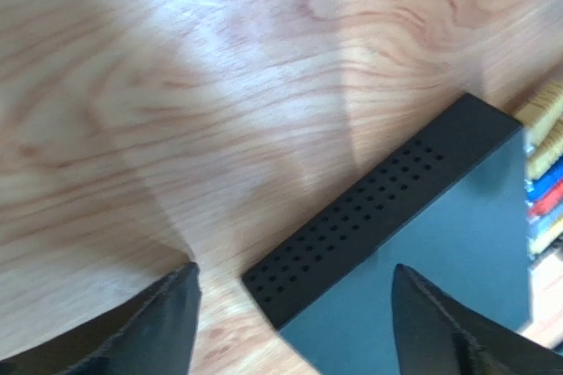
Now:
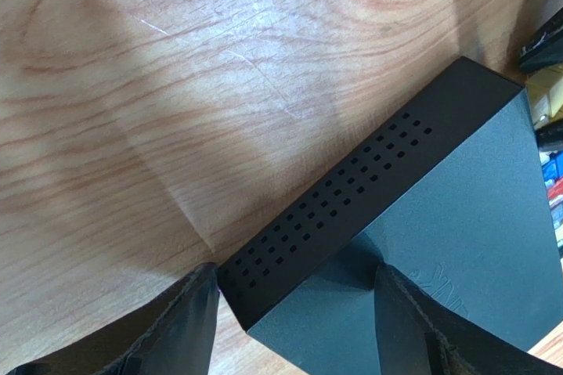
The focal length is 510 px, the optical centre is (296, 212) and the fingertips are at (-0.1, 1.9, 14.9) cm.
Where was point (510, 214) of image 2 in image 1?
[496, 231]
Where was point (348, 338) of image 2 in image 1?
[358, 339]
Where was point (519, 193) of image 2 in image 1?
[506, 214]
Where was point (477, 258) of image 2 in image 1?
[466, 270]
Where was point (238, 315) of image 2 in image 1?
[268, 316]
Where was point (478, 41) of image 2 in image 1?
[483, 82]
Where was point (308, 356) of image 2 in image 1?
[323, 355]
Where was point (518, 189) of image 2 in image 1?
[506, 210]
